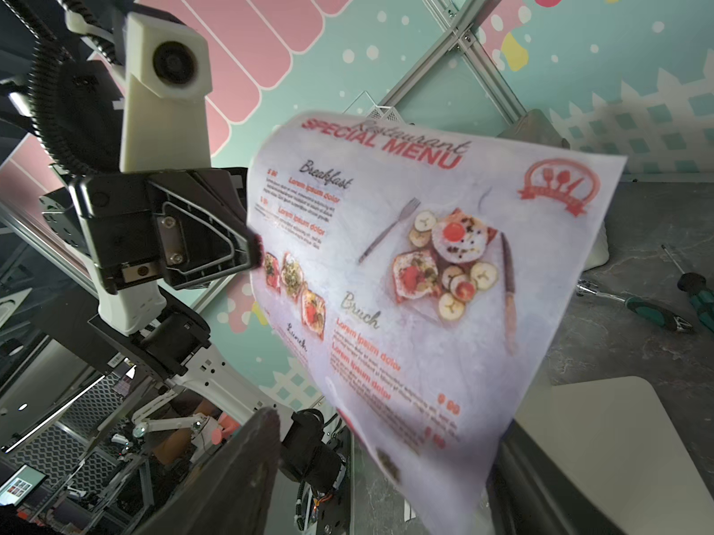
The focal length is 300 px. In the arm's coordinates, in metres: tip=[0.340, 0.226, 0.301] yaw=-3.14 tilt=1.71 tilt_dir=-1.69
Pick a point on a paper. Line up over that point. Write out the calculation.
Paper: pixel (421, 287)
Spot straight below the gripper: below the image
Gap right in the image ≈ 0.038 m
Gap up in the image ≈ 0.006 m
Image right, in the arm's axes = (cos(yaw), sin(yaw)) = (cos(-3.14), sin(-3.14)) = (-1.000, -0.002)
Image up, in the arm's axes = (-sin(yaw), cos(yaw)) = (0.002, -1.000)
Move = gap right × image right + gap up × image up = 0.038 × (-1.000, -0.002) + 0.006 × (0.002, -1.000) = (-0.038, -0.006) m
Target = tip + move = (0.340, 0.226) + (-0.038, -0.006) = (0.302, 0.220) m
Distance to move = √((-0.038)² + (-0.006)²) = 0.038 m
Lined up already (within 0.02 m)? 0.038 ≥ 0.02, so no
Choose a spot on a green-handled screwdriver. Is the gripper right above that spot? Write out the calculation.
Green-handled screwdriver: pixel (709, 306)
Spot straight below the gripper: below the image
Gap right in the image ≈ 0.214 m
Gap up in the image ≈ 0.203 m
Image right, in the arm's axes = (cos(yaw), sin(yaw)) = (cos(-3.14), sin(-3.14)) = (-1.000, -0.002)
Image up, in the arm's axes = (-sin(yaw), cos(yaw)) = (0.002, -1.000)
Move = gap right × image right + gap up × image up = 0.214 × (-1.000, -0.002) + 0.203 × (0.002, -1.000) = (-0.214, -0.203) m
Target = tip + move = (0.340, 0.226) + (-0.214, -0.203) = (0.126, 0.023) m
Distance to move = √((-0.214)² + (-0.203)²) = 0.295 m
Lined up (within 0.02 m)? 0.295 ≥ 0.02, so no
